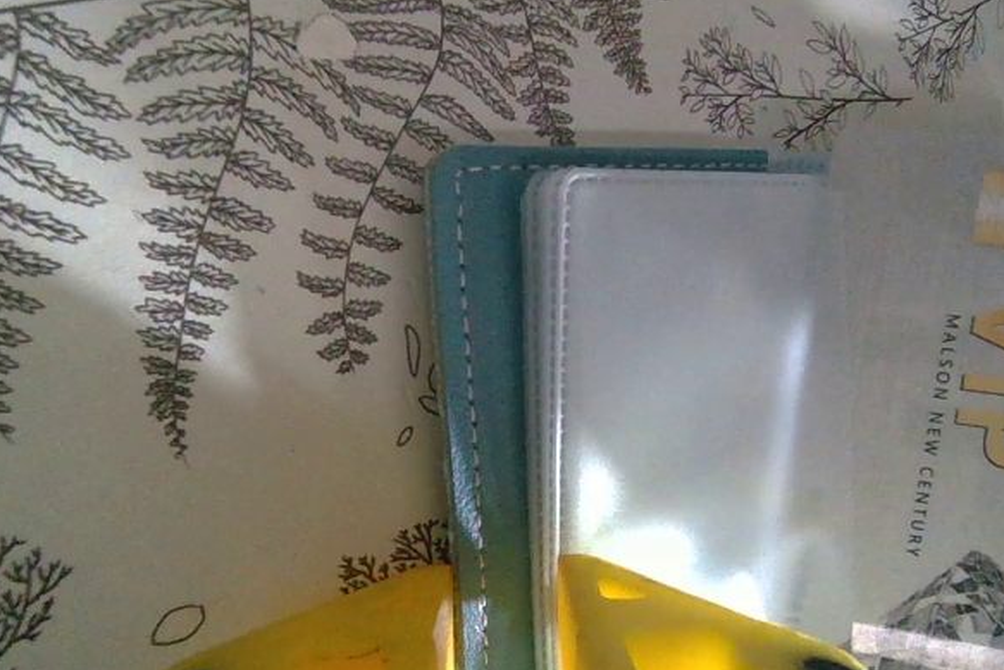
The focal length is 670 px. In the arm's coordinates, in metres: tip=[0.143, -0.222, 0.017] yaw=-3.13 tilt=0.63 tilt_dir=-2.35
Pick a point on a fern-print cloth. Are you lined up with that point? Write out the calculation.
Fern-print cloth: at (161, 278)
Going straight down, the gripper lands at: (506, 592)
Offset right in the picture: about -0.043 m
Offset up in the picture: about 0.042 m
Picture right, in the arm's axes = (cos(yaw), sin(yaw)) = (cos(-3.13), sin(-3.13)) = (-1.000, -0.012)
Picture up, in the arm's axes = (-sin(yaw), cos(yaw)) = (0.012, -1.000)
Move = offset right * picture right + offset up * picture up = -0.043 * (-1.000, -0.012) + 0.042 * (0.012, -1.000) = (0.044, -0.041) m
New position = tip + move = (0.143, -0.222) + (0.044, -0.041) = (0.187, -0.263) m
Length of the move = sqrt(0.044^2 + (-0.041)^2) = 0.060 m
Lined up (within 0.02 m)? 0.060 >= 0.02, so no
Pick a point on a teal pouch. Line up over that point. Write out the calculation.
Teal pouch: at (462, 364)
Going straight down, the gripper lands at: (506, 592)
Offset right in the picture: about -0.007 m
Offset up in the picture: about 0.032 m
Picture right, in the arm's axes = (cos(yaw), sin(yaw)) = (cos(-3.13), sin(-3.13)) = (-1.000, -0.012)
Picture up, in the arm's axes = (-sin(yaw), cos(yaw)) = (0.012, -1.000)
Move = offset right * picture right + offset up * picture up = -0.007 * (-1.000, -0.012) + 0.032 * (0.012, -1.000) = (0.007, -0.032) m
New position = tip + move = (0.143, -0.222) + (0.007, -0.032) = (0.150, -0.254) m
Length of the move = sqrt(0.007^2 + (-0.032)^2) = 0.033 m
Already lined up (within 0.02 m)? 0.033 >= 0.02, so no
